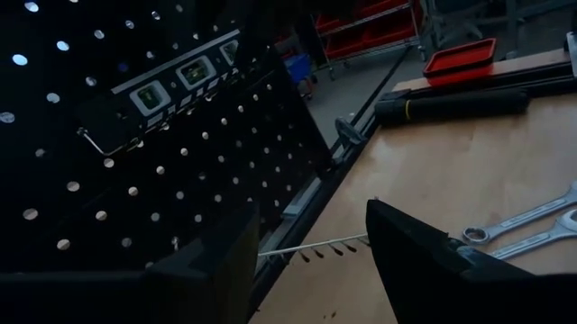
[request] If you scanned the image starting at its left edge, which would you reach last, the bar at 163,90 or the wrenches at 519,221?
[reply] the wrenches
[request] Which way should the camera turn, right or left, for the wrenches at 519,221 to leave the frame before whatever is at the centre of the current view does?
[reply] left
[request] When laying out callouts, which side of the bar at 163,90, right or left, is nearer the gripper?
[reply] right
